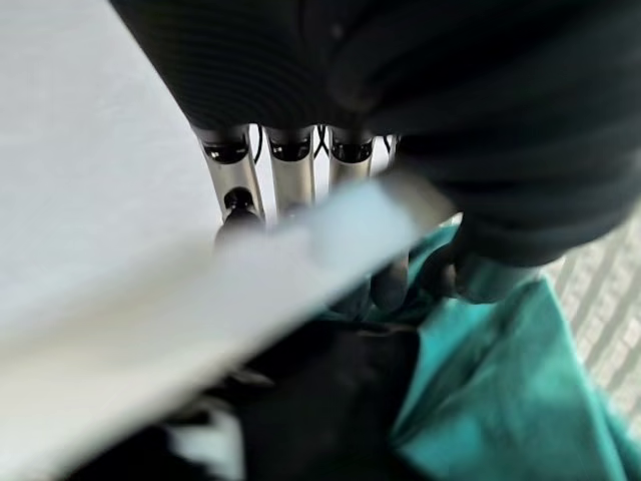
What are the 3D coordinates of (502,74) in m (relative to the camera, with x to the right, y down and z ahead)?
(0.030, -0.031, 0.053)

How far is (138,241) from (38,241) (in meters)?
0.174

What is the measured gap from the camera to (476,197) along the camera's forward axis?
8.0 cm

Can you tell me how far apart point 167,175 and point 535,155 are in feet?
2.194

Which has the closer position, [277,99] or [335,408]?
[277,99]

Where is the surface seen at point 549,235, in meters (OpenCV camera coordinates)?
(0.057, -0.006, 0.081)

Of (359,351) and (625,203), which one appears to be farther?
(359,351)

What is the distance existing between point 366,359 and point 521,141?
92mm

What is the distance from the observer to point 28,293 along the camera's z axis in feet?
1.816

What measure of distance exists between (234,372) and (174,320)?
0.048m

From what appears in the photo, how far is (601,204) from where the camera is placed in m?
0.074

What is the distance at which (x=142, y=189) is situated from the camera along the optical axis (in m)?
0.604

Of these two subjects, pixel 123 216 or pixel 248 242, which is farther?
pixel 123 216

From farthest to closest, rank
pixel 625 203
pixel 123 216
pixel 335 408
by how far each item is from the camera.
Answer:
pixel 123 216 → pixel 335 408 → pixel 625 203

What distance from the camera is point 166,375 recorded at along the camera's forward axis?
0.084 m

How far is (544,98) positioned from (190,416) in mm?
130

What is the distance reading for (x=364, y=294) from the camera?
0.137m

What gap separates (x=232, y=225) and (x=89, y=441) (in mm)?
75

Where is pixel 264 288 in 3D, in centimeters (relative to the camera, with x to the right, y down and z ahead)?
(-1.8, 0.8, 9.0)

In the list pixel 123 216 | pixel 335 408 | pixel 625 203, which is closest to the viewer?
pixel 625 203

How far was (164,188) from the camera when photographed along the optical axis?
1.996 ft

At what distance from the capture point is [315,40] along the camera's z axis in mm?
61

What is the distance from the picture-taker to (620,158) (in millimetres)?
63
